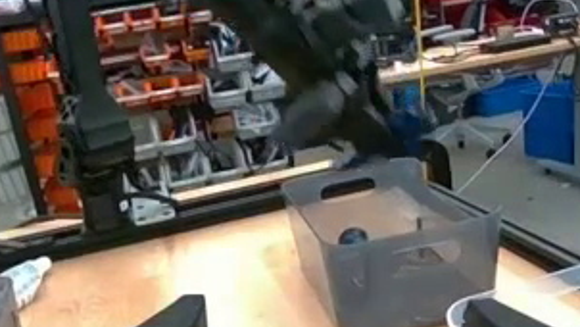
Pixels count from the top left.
Which of the spot at pixel [181, 206] and the spot at pixel [193, 83] is the camera farther from?
A. the spot at pixel [181, 206]
B. the spot at pixel [193, 83]
B
For this image, determine the depth of the spot at pixel [35, 139].
A. 174.9 inches
B. 98.7 inches
B
what is distance between the spot at pixel [73, 279] and the spot at pixel [181, 206]
A. 7.4 inches
B. 39.8 inches
C. 22.7 inches
D. 13.0 inches
A
Please give distance of the spot at pixel [523, 122] from the spot at pixel [35, 139].
A. 94.1 inches
B. 428.1 inches
C. 200.7 inches
D. 912.9 inches
A
How big is the depth gap between the spot at pixel [523, 122] and the spot at pixel [43, 243]?
A. 176.1 inches
B. 101.2 inches
B
